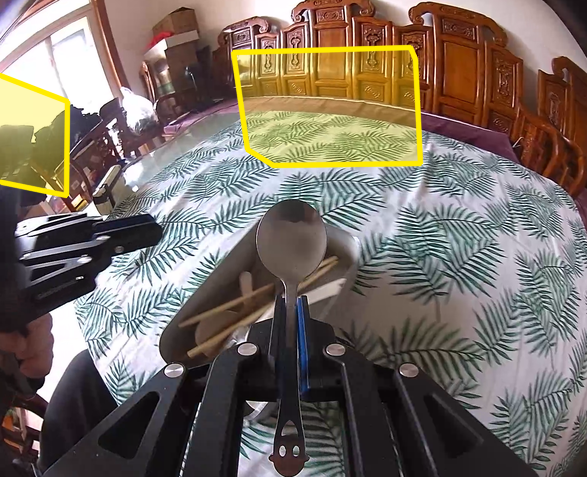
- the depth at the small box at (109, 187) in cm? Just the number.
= 48.2
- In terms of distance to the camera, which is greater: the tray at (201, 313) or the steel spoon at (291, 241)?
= tray
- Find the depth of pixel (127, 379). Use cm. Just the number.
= 20.2
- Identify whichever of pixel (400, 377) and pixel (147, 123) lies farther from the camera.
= pixel (147, 123)
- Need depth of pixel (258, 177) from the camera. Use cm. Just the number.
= 43.9
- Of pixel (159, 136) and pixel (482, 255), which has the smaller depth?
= pixel (482, 255)
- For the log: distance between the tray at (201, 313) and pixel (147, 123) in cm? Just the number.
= 185.6
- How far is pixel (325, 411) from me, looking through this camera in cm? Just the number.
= 17.1
